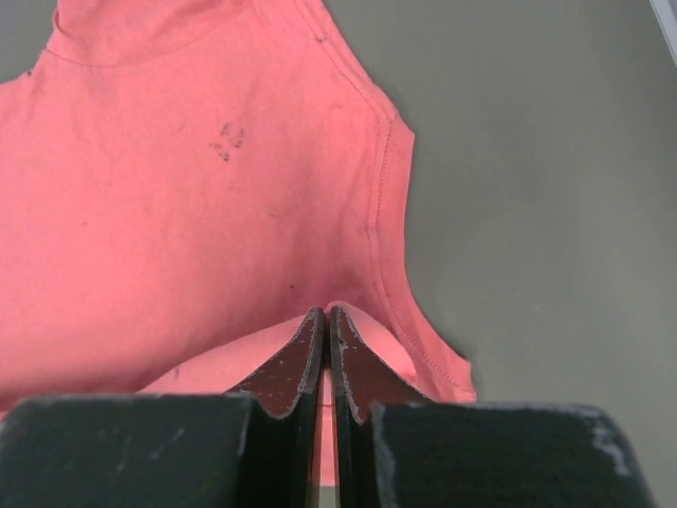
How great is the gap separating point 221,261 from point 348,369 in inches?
9.65

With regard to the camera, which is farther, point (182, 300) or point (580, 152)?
point (182, 300)

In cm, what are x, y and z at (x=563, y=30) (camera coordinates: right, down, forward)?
(15.1, -15.3, 27.5)

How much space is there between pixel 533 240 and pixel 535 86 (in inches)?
4.13

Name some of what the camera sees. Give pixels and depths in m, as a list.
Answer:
- salmon shirt (190, 191): 0.320 m

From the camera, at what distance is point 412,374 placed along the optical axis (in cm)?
27.8

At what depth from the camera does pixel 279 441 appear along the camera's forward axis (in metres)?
0.044

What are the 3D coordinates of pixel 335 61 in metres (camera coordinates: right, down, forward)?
(-0.002, -0.140, 0.295)

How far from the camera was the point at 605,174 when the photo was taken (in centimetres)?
27.3

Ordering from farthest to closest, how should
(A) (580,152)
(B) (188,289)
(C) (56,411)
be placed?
(B) (188,289) → (A) (580,152) → (C) (56,411)

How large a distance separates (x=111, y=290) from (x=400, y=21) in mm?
303

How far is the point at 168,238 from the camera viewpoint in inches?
12.80

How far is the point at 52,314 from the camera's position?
0.345 metres

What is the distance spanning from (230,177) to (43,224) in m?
0.170

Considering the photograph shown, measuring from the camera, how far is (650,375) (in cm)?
27.1

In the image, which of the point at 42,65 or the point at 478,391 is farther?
the point at 42,65

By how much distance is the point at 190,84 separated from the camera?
317 millimetres

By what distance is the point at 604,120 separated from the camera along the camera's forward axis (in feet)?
0.894
